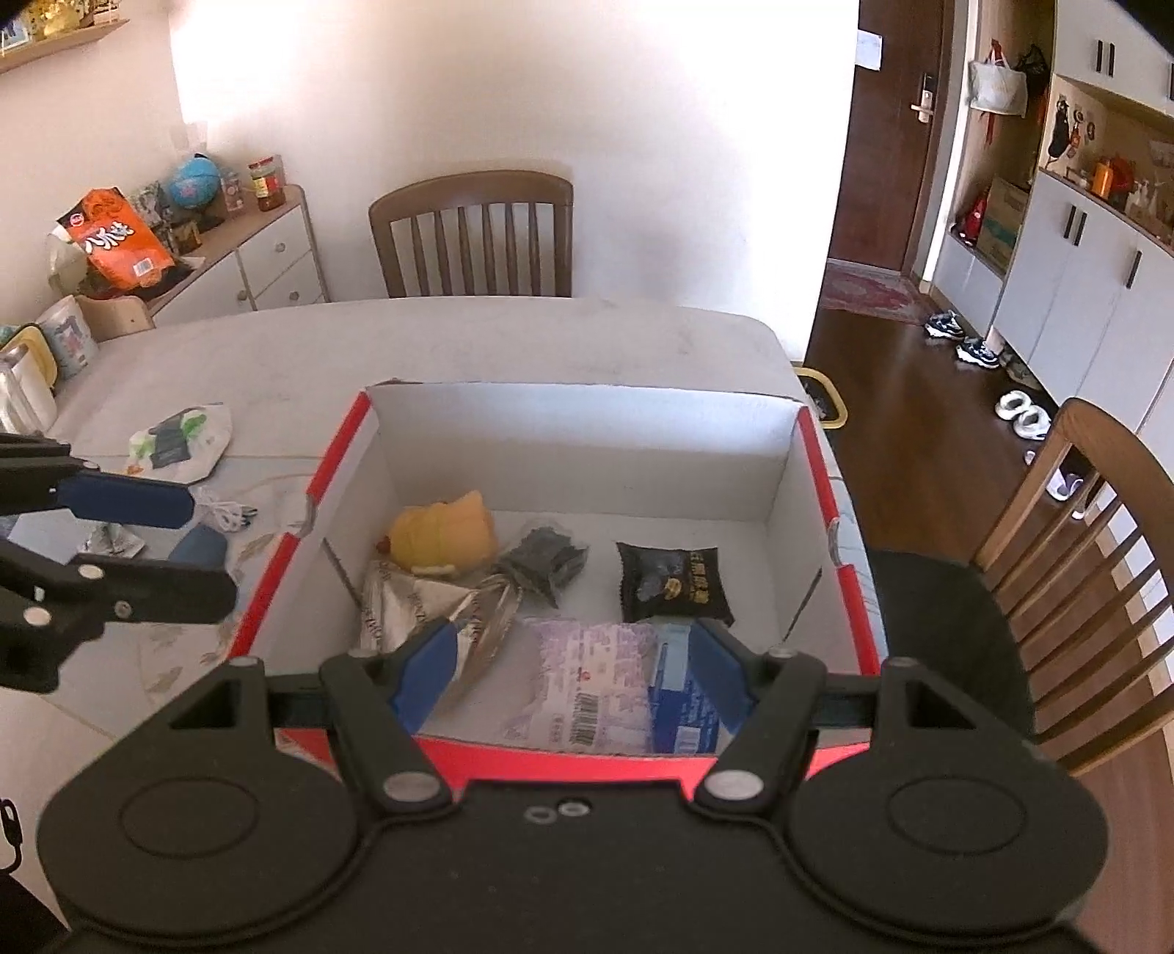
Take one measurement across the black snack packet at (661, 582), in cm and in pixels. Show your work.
Physical span: about 6.0 cm
Edges: (621, 582), (721, 584)
Apparent span = sqrt((721 - 621)^2 + (584 - 582)^2) = 100 px
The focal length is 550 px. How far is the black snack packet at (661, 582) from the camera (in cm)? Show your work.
Distance = focal length * physical span / apparent span = 550 * 6.0 / 100 = 33.0 cm
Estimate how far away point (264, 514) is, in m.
0.400
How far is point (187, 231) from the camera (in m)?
0.882
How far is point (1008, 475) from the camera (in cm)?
144.1
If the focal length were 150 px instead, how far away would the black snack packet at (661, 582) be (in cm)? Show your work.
Distance = focal length * physical span / apparent span = 150 * 6.0 / 100 = 9.0 cm
